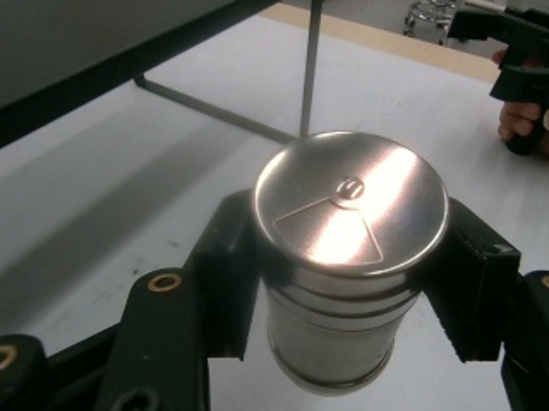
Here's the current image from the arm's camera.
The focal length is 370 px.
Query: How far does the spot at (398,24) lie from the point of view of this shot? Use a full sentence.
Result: The spot at (398,24) is at a depth of 2166mm.
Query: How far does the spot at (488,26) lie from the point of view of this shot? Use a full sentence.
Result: The spot at (488,26) is at a depth of 309mm.
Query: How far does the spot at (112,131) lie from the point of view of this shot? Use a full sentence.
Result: The spot at (112,131) is at a depth of 365mm.
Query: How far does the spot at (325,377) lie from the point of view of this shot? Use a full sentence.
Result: The spot at (325,377) is at a depth of 92mm.
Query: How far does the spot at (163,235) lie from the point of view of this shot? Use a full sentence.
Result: The spot at (163,235) is at a depth of 278mm.
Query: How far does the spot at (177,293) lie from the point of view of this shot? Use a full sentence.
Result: The spot at (177,293) is at a depth of 68mm.
